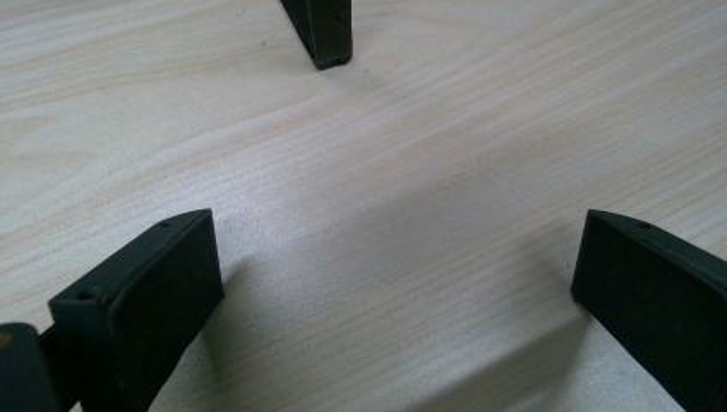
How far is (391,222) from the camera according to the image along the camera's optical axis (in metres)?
0.127

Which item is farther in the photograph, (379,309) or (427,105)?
(427,105)

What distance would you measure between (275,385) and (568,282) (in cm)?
9.5

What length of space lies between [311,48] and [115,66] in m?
0.086

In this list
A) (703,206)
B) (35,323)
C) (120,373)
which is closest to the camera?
(120,373)

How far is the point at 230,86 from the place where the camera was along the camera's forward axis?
0.155 meters

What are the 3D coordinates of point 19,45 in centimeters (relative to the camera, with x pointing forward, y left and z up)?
(16.6, 15.3, 7.2)

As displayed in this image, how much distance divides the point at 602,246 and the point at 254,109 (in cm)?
12.7

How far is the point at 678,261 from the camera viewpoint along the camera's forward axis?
0.066m

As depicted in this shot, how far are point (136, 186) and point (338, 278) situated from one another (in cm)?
8.1

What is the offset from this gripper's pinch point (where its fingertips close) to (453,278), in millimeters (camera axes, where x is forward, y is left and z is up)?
(6, -19, -17)

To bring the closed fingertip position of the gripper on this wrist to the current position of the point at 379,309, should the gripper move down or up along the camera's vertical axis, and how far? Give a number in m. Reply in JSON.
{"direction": "down", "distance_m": 0.025}

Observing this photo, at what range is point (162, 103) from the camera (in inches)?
5.92

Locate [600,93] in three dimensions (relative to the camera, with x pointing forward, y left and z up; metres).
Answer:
(0.154, -0.100, 0.047)

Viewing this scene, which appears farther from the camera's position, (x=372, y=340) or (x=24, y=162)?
(x=24, y=162)

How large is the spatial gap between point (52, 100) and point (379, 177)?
138 mm

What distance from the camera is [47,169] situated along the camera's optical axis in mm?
136

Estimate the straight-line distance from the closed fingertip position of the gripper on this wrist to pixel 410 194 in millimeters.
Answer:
23

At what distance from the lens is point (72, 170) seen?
0.445 ft

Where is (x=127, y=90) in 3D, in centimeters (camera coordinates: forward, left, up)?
(15.4, 9.8, 4.8)

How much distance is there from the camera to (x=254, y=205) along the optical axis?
0.130 metres

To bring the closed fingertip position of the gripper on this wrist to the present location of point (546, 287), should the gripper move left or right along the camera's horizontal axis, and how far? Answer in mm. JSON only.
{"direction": "right", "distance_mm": 48}

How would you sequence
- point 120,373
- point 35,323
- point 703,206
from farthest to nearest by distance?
point 703,206 > point 35,323 > point 120,373

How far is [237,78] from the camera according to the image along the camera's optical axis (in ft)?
0.515

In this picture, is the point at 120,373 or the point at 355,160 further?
the point at 355,160

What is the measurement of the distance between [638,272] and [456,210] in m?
0.062

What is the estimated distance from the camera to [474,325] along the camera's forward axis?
11.2cm
